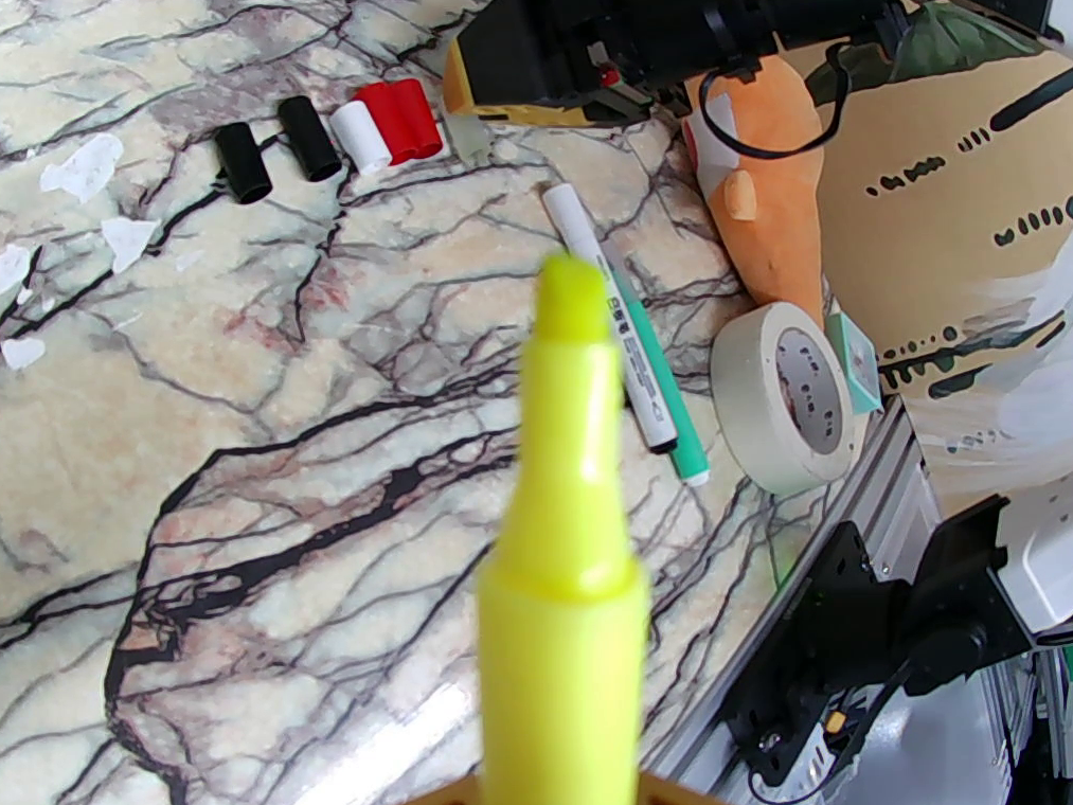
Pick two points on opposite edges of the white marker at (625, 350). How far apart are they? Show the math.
True span ≈ 14.4 cm
Endpoints: (556, 187), (669, 451)
Apparent span = sqrt((669 - 556)^2 + (451 - 187)^2) = 287 px
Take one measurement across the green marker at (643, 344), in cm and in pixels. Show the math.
True span ≈ 13.6 cm
Endpoints: (604, 247), (700, 485)
Apparent span = sqrt((700 - 604)^2 + (485 - 247)^2) = 257 px
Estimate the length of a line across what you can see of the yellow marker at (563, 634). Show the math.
True span ≈ 1.3 cm
Endpoints: (480, 634), (646, 634)
Apparent span = 646 - 480 = 166 px
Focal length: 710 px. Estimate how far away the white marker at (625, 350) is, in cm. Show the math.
Distance from the camera = focal length * true span / apparent span = 710 * 14.4 / 287 = 35.6 cm
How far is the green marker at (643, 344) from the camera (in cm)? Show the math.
Distance from the camera = focal length * true span / apparent span = 710 * 13.6 / 257 = 37.6 cm
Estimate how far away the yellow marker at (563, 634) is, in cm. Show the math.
Distance from the camera = focal length * true span / apparent span = 710 * 1.3 / 166 = 5.6 cm
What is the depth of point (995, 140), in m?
0.46
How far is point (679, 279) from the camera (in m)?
0.41
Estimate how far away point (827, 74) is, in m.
0.52
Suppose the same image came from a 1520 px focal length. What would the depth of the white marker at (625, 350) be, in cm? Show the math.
Distance from the camera = focal length * true span / apparent span = 1520 * 14.4 / 287 = 76.3 cm
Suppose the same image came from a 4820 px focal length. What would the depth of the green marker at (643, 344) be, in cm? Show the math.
Distance from the camera = focal length * true span / apparent span = 4820 * 13.6 / 257 = 255.1 cm
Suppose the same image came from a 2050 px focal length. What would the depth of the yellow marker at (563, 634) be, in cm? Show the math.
Distance from the camera = focal length * true span / apparent span = 2050 * 1.3 / 166 = 16.1 cm
